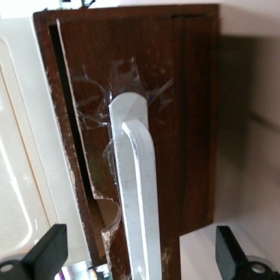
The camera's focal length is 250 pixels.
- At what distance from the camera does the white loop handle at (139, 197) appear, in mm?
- 199 mm
